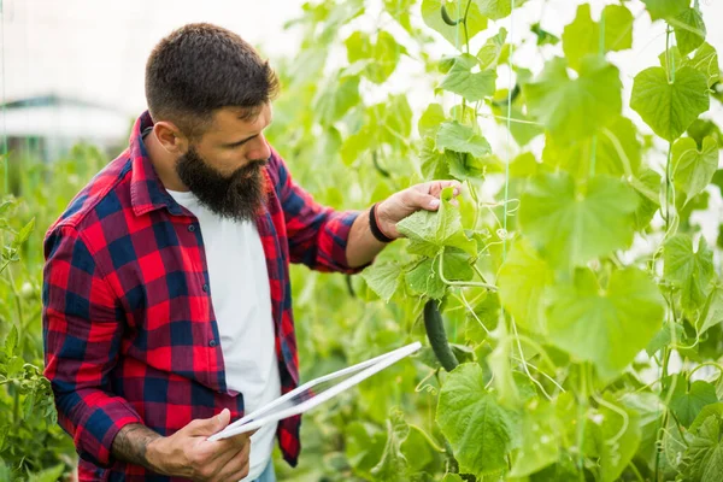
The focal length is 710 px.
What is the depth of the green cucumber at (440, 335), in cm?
126.6
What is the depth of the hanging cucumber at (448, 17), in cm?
119.9
